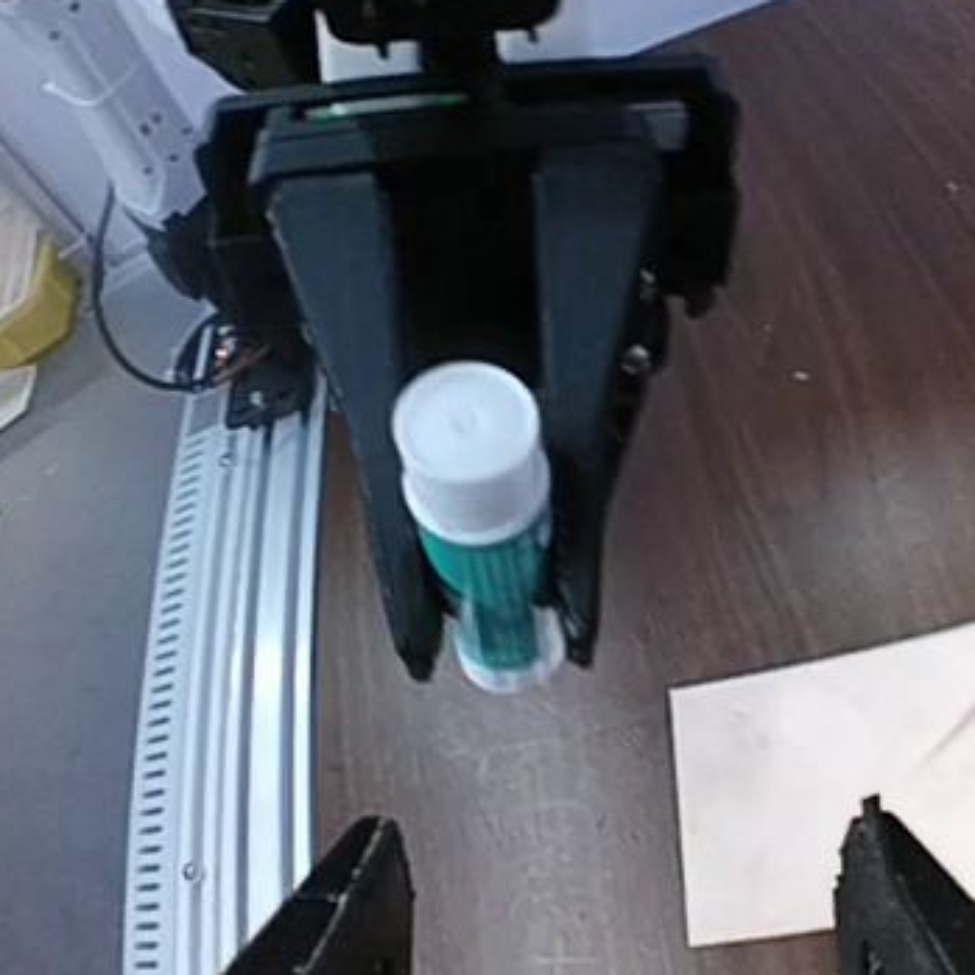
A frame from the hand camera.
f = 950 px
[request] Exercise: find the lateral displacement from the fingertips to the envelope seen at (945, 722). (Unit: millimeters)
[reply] Right: 130 mm
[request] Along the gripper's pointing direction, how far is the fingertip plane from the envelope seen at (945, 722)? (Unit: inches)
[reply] 7.5 in
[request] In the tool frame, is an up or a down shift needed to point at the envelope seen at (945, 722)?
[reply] Down
